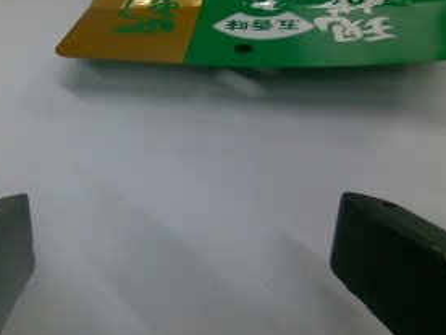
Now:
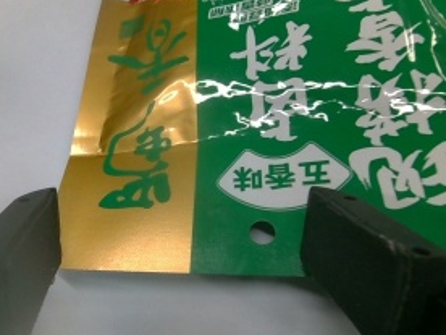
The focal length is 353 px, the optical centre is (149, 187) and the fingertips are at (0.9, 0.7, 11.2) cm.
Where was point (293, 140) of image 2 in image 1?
[275, 10]
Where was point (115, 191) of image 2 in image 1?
[127, 25]
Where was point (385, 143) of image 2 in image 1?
[340, 15]
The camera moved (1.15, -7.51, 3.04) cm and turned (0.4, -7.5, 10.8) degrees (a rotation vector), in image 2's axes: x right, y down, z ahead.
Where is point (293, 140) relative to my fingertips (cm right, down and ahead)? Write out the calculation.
Same point in image 1: (275, 10)
Lens distortion: small
With the camera's turn undone = (275, 10) rotated by (-0.4, 7.5, -10.8) degrees = (291, -22)
Shift in y = -22 - 140 = -162 px
Pixels from centre = -22 - 187 = -209 px
Depth = (focal length * move down - pixels from centre * move ahead) / shift = (353 * (-7.51) - (-209) * 3.04) / (-162) = (-2651.03 - (-635.36)) / (-162) = -2015.67 / (-162) = 12.4 cm
Right of the camera = (x - centre x) * depth / focal length = (293 - 149) * 12.4 / 353 = 5.1 cm
Down from the camera = (y - centre y) * depth / focal length = (140 - 187) * 12.4 / 353 = -1.7 cm
Offset = (right, down, depth) - fingertips = (5.1, -1.7, 12.4) - (0.9, 0.7, 11.2) = (4.2, -2.4, 1.2) cm
Between the fingers? no
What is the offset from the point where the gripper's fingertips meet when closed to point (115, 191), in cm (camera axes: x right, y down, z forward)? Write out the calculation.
Same point in image 1: (127, 25)
Lens distortion: small
With the camera's turn undone = (127, 25) rotated by (-0.4, 7.5, -10.8) degrees = (143, 31)
Shift in y = 31 - 191 = -160 px
Pixels from centre = 31 - 187 = -156 px
Depth = (focal length * move down - pixels from centre * move ahead) / shift = (353 * (-7.51) - (-156) * 3.04) / (-160) = (-2651.03 - (-474.24)) / (-160) = -2176.79 / (-160) = 13.6 cm
Right of the camera = (x - centre x) * depth / focal length = (115 - 149) * 13.6 / 353 = -1.3 cm
Down from the camera = (y - centre y) * depth / focal length = (191 - 187) * 13.6 / 353 = 0.2 cm
Offset = (right, down, depth) - fingertips = (-1.3, 0.2, 13.6) - (0.9, 0.7, 11.2) = (-2.2, -0.5, 2.4) cm
Between the fingers? no
